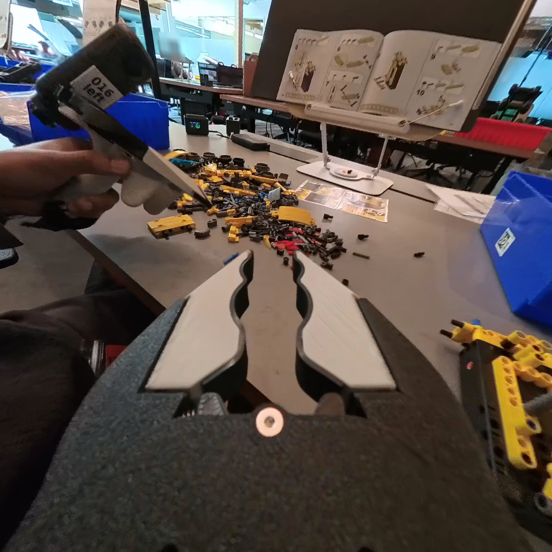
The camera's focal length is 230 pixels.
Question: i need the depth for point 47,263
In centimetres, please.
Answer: About 98.7 centimetres from the camera.

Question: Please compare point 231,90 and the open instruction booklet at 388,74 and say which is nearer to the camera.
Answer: The open instruction booklet at 388,74, by the look of it.

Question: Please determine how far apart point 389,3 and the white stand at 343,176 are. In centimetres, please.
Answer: Estimated: 29.2 centimetres.

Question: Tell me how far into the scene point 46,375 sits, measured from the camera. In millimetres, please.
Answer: That's 188 millimetres.

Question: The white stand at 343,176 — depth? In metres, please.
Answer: 0.587 metres, roughly.

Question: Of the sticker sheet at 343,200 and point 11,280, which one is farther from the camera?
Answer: Point 11,280 is more distant.

